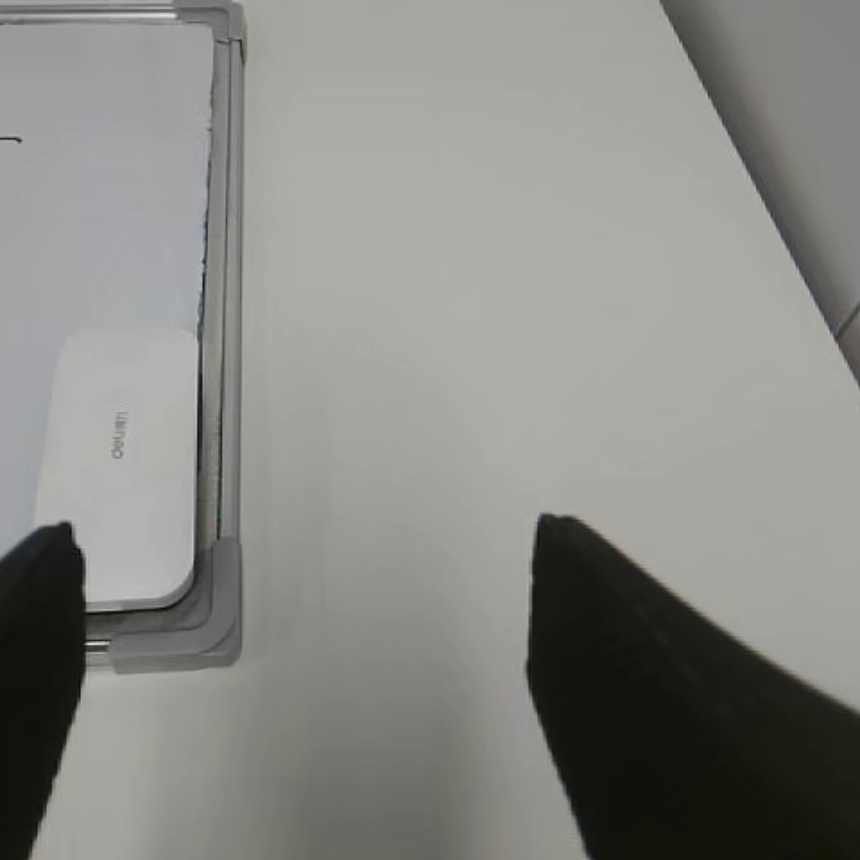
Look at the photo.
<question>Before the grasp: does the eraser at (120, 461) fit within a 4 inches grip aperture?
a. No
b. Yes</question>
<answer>b</answer>
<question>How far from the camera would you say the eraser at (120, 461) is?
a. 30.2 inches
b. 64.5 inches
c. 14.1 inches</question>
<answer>c</answer>
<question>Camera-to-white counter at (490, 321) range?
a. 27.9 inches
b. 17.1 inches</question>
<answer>b</answer>
